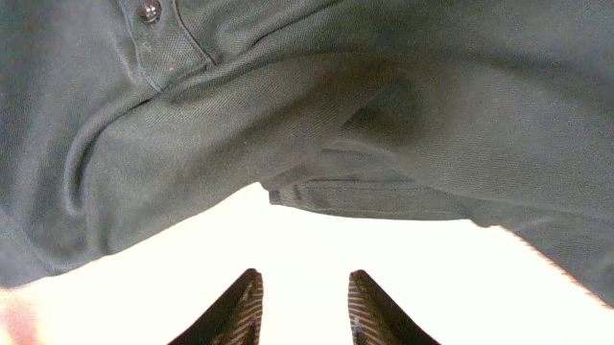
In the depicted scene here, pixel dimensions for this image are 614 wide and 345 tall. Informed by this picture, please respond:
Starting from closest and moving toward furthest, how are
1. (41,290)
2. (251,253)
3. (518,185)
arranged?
1. (518,185)
2. (251,253)
3. (41,290)

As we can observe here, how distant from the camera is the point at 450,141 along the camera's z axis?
15.8cm

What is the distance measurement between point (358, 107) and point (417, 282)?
12.3 cm

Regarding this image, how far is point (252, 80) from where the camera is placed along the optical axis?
5.95 inches

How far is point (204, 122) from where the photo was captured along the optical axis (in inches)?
6.28

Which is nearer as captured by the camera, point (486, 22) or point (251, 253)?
point (486, 22)

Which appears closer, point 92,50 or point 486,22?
point 486,22

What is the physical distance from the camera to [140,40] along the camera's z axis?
0.149 meters

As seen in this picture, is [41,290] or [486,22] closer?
[486,22]

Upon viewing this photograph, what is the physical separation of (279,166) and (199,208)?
0.059 m

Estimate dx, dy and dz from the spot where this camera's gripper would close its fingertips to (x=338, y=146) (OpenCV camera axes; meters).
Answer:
(0.018, -0.048, 0.069)

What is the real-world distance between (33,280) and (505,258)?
0.374m

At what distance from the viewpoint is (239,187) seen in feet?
0.592

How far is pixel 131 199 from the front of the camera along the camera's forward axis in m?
0.189

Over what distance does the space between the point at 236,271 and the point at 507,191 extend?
0.591 feet

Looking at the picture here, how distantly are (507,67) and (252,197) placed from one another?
155mm

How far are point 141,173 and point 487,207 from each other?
0.198m

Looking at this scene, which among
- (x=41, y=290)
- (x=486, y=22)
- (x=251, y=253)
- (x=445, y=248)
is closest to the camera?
(x=486, y=22)

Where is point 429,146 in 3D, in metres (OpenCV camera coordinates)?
(0.064, -0.013, 0.158)

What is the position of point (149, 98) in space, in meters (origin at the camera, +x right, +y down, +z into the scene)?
(-0.081, -0.038, 0.163)

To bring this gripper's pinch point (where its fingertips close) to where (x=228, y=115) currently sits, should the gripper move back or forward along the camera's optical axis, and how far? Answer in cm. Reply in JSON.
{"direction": "forward", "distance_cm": 6.3}

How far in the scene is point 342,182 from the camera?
18.2 centimetres

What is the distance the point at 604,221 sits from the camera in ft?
0.534

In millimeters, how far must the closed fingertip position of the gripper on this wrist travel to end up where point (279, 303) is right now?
151

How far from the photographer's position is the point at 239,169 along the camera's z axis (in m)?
0.171

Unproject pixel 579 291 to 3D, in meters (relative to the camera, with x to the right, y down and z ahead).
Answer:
(0.163, 0.071, 0.182)

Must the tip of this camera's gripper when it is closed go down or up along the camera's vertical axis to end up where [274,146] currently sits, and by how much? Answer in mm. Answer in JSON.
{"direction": "up", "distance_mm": 48}
